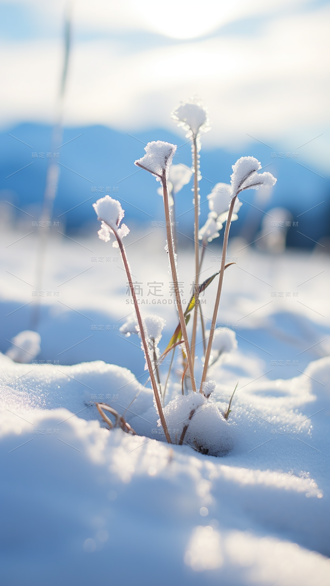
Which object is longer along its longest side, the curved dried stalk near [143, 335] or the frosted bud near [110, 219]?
The curved dried stalk comes out bigger.

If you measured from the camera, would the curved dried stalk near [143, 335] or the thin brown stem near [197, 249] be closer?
The curved dried stalk, it seems.

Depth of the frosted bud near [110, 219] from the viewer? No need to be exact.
I'd say 162 millimetres.

